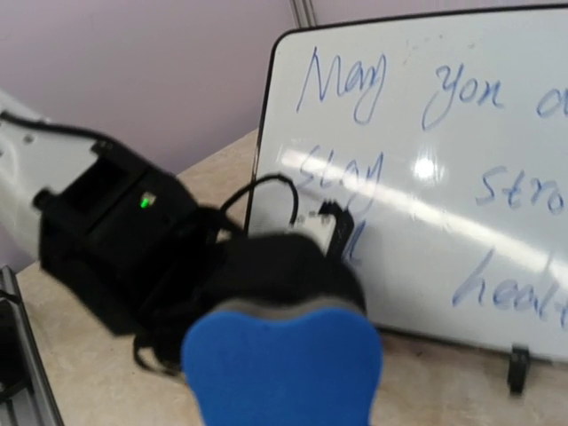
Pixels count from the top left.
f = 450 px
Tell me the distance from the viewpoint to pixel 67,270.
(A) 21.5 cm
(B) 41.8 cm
(A)
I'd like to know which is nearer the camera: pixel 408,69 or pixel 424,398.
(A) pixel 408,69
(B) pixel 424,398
(B)
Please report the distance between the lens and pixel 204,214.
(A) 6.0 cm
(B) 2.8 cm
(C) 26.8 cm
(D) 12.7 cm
(C)
